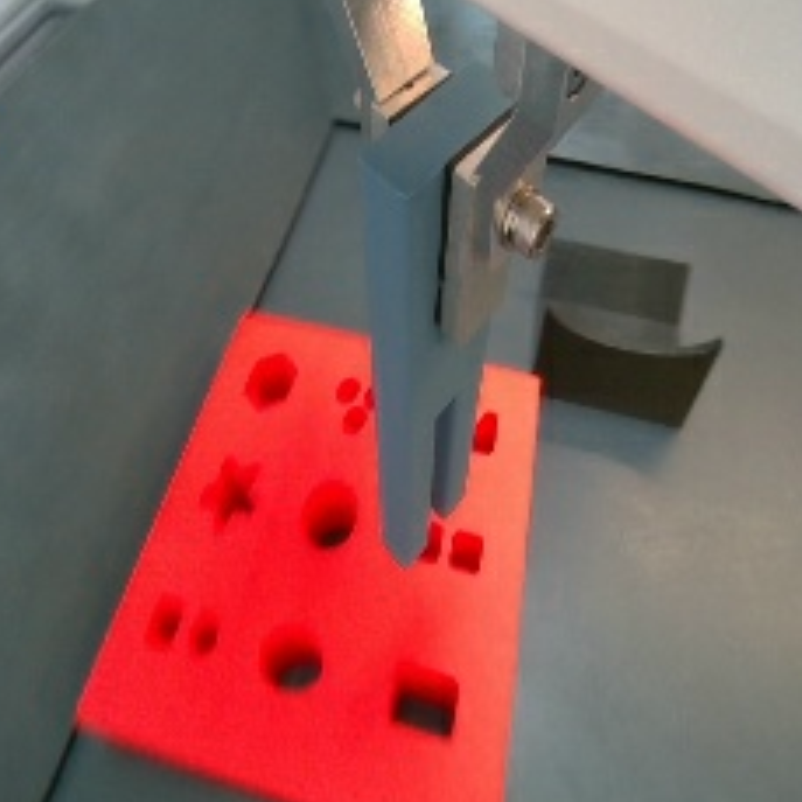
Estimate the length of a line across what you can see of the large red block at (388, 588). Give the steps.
Actual size ≈ 22.5 cm
Edges: (151, 534), (516, 618)
Apparent size = √((516 − 151)² + (618 − 534)²) = 375 px
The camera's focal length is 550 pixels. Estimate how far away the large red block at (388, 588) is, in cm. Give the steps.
Depth = focal length × actual size ÷ apparent size = 550 × 22.5 ÷ 375 = 33.0 cm
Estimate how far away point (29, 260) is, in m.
0.352
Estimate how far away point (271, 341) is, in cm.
41.0
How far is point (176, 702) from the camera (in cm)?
29.5
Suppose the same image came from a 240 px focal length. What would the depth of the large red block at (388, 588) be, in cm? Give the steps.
Depth = focal length × actual size ÷ apparent size = 240 × 22.5 ÷ 375 = 14.4 cm
